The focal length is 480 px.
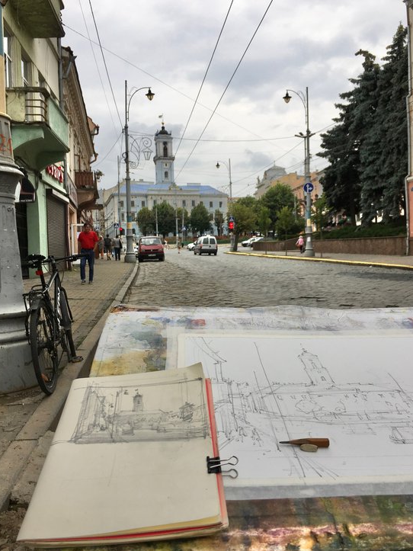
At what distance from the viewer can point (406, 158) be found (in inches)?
1108

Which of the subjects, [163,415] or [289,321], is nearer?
[163,415]

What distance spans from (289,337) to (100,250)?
3501 centimetres

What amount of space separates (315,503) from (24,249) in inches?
575

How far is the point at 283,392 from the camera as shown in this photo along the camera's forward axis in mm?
2580

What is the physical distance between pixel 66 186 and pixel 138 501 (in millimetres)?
20108

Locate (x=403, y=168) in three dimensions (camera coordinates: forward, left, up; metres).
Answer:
(28.31, -11.72, 6.39)

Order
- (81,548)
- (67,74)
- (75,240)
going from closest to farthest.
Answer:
1. (81,548)
2. (67,74)
3. (75,240)

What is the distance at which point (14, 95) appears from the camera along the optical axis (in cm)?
1182

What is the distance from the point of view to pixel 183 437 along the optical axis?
218 cm

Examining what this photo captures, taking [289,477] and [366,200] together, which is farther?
[366,200]

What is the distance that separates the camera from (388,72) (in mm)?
31233

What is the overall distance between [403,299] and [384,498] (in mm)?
7354

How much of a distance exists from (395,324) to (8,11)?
13.2 m

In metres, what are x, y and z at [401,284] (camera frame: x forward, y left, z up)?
(11.48, -4.69, -0.22)

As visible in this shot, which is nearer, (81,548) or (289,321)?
(81,548)

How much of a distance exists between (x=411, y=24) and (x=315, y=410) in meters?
25.3

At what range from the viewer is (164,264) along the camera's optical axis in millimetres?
26477

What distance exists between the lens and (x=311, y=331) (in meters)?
3.29

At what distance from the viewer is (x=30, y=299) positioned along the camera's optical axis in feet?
12.6

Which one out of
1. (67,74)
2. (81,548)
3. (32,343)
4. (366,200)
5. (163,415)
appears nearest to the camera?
(81,548)

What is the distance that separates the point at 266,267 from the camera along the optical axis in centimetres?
2083

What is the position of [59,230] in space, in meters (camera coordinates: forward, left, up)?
(19.86, 6.09, 1.87)
